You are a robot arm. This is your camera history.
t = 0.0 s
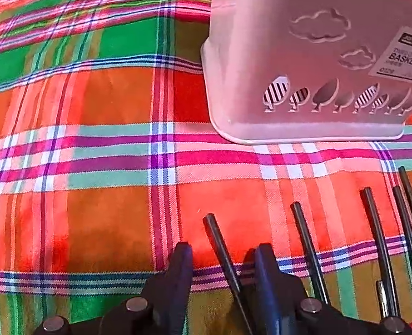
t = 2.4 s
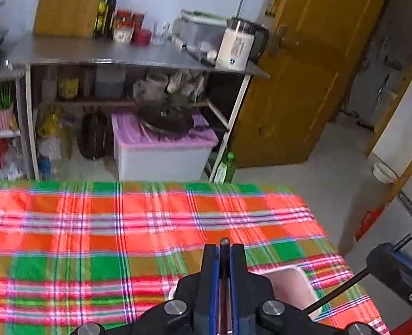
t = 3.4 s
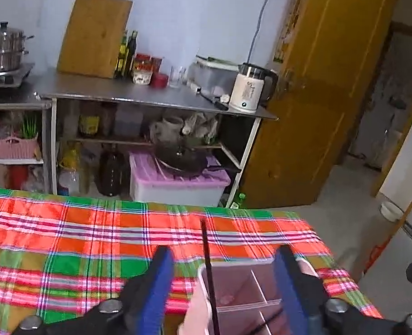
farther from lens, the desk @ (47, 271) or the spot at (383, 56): The spot at (383, 56)
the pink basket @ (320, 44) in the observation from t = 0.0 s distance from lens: 102 millimeters
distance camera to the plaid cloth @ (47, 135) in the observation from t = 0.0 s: 148 millimeters
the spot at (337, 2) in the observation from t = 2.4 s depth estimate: 1297 millimeters
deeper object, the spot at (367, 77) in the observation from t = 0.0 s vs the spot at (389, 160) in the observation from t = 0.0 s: The spot at (389, 160) in the observation from t = 0.0 s
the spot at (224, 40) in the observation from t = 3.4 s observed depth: 1608 millimeters
